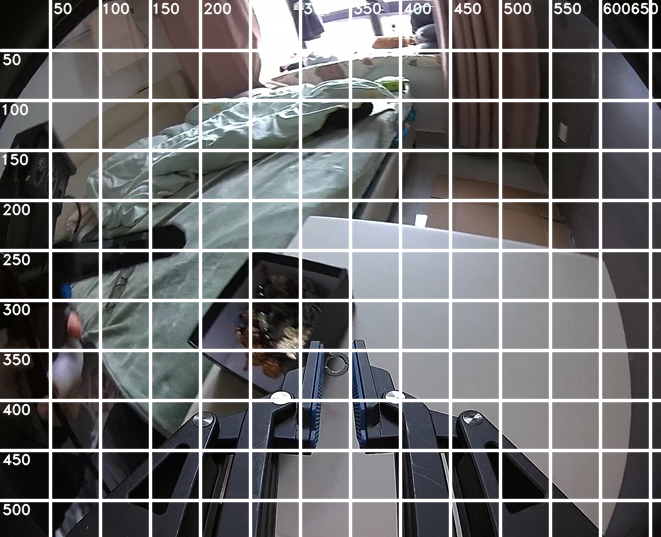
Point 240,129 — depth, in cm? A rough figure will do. 60 centimeters
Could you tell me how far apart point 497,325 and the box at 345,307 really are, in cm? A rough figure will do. 15 centimeters
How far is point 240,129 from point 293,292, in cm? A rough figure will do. 64 centimeters
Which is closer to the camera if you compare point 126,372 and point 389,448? point 389,448
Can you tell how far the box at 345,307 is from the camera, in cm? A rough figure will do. 22 centimeters
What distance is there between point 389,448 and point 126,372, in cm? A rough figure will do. 36 centimeters
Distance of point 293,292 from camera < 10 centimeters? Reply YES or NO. NO
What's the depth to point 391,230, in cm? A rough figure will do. 31 centimeters
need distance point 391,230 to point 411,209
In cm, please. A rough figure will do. 82 centimeters
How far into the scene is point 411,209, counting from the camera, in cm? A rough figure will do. 104 centimeters
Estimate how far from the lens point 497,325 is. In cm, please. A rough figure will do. 20 centimeters
